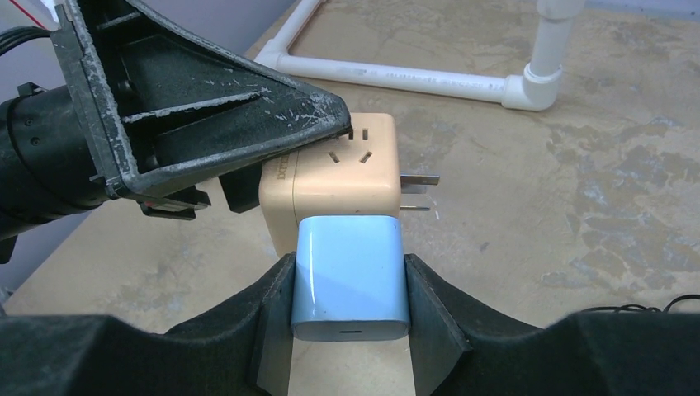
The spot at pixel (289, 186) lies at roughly 0.140 m from the camera.
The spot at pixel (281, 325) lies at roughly 0.108 m from the camera.
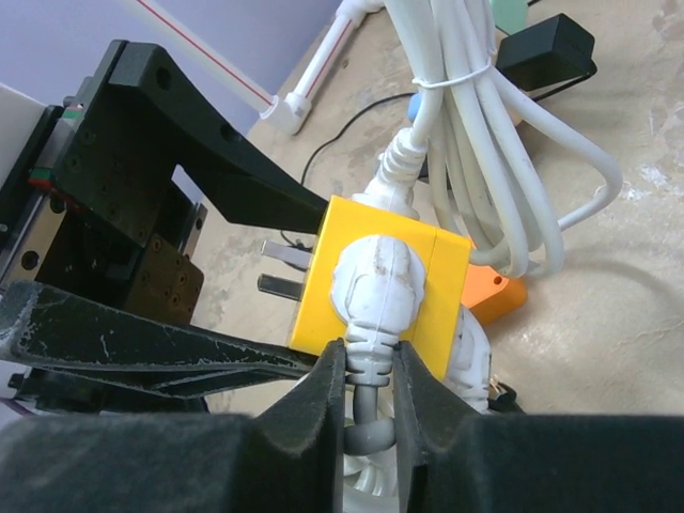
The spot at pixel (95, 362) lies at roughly 0.148 m from the camera.
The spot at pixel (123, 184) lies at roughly 0.176 m from the camera.
